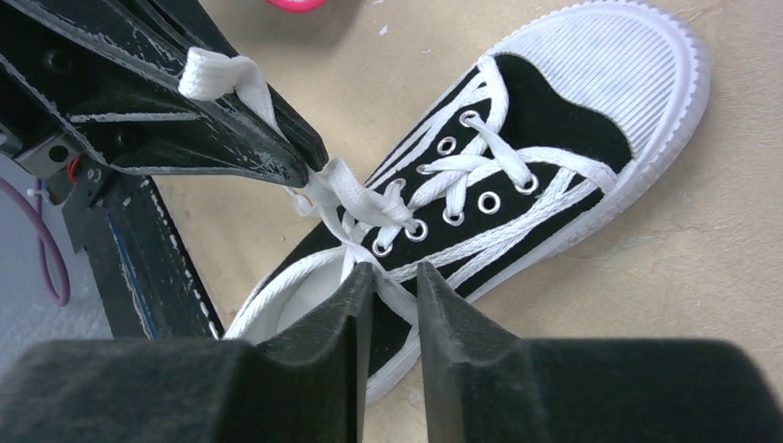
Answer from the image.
How much do the fingers need to go left or right to get in line with the shoe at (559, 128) (centimeters)?
Answer:
6 cm to the right, roughly.
